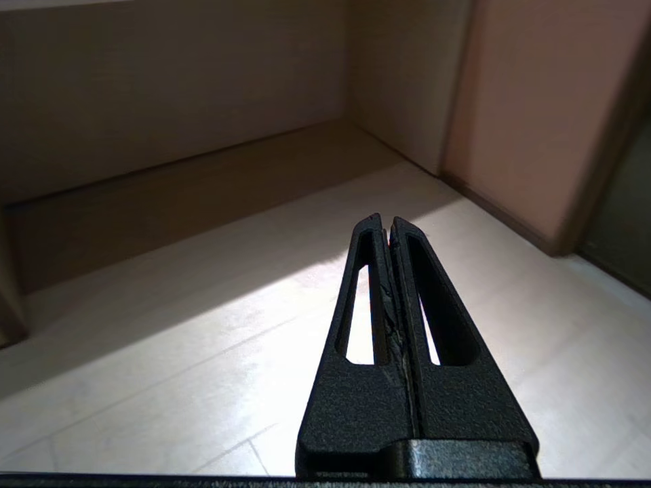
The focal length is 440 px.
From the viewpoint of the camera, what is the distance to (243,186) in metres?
1.392

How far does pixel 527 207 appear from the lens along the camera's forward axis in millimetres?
1249

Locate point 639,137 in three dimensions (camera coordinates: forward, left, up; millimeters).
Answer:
(973, -738, 251)

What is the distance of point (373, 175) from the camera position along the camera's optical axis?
1454 millimetres

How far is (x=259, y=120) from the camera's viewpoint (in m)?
1.626

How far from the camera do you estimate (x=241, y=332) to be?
0.965 meters

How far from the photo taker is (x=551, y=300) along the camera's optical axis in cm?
103.3

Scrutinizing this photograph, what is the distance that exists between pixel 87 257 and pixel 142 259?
0.138 metres

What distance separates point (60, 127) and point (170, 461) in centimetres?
99.6

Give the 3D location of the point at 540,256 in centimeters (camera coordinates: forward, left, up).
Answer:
(115.1, -58.3, -3.4)

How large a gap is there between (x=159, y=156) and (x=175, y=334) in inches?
30.36

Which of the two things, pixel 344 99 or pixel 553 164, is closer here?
pixel 553 164

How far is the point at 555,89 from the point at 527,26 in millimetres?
166

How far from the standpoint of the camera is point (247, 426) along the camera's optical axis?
80.5cm

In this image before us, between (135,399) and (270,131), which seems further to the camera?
(270,131)

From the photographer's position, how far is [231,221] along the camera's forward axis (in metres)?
1.256

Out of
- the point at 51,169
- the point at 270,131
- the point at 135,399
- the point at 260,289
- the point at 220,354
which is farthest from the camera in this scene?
the point at 270,131

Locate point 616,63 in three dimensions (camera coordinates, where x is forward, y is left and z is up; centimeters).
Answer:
(89.2, -62.2, 38.8)

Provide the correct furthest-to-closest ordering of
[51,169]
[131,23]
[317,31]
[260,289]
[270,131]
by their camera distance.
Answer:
[270,131]
[317,31]
[51,169]
[131,23]
[260,289]

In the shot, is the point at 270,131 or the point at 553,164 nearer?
the point at 553,164

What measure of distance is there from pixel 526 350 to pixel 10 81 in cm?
138.2

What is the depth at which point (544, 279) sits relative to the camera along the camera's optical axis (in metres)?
1.084

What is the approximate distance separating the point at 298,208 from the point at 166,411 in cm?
67.3
